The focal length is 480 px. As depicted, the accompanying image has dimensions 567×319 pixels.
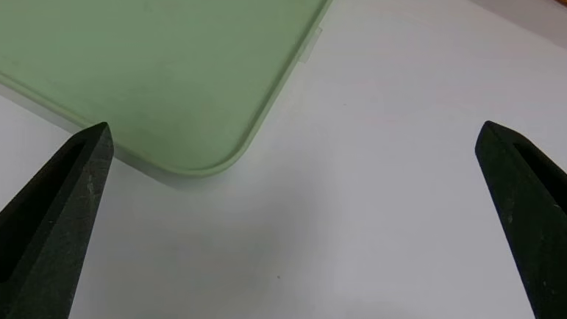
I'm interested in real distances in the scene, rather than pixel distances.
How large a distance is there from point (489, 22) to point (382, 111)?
0.383ft

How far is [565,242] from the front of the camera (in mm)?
87

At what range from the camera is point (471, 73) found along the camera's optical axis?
326 mm

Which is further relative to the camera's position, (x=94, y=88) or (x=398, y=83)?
(x=398, y=83)

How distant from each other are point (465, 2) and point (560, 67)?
0.259 ft

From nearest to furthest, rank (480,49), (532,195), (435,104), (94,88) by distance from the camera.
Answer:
(532,195), (94,88), (435,104), (480,49)

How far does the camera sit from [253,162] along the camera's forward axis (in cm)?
27.2

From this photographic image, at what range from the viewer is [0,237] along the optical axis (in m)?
0.08

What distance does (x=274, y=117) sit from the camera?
285 mm

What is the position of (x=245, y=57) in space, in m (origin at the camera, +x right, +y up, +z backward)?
(-0.024, 0.063, -0.294)

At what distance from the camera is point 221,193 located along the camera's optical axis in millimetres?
261

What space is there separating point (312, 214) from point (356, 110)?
0.241ft

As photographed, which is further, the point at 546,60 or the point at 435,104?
the point at 546,60

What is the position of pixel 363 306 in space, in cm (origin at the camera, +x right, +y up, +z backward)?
(4.2, -7.7, -25.4)

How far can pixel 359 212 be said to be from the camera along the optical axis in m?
0.27

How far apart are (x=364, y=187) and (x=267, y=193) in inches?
2.25

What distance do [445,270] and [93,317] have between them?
18.8cm

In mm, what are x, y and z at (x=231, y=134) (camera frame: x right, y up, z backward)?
(-30, 14, -274)

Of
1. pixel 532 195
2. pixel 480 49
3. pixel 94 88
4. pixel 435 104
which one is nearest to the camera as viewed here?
pixel 532 195

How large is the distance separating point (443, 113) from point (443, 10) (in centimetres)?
8.3

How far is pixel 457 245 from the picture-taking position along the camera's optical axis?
27.7 centimetres

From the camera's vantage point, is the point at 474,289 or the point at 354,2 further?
the point at 354,2

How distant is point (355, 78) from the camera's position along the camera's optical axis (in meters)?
0.31
